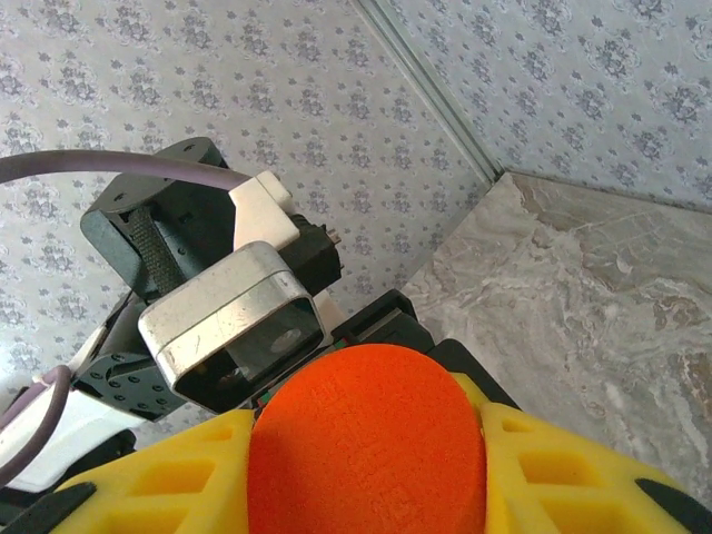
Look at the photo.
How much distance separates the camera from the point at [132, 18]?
61.7 cm.
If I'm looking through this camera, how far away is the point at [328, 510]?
7.2 cm.
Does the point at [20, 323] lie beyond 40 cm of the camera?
Yes.
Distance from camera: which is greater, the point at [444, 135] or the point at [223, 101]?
The point at [444, 135].
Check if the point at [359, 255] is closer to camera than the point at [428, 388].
No.
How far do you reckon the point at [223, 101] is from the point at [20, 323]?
48.1 cm.
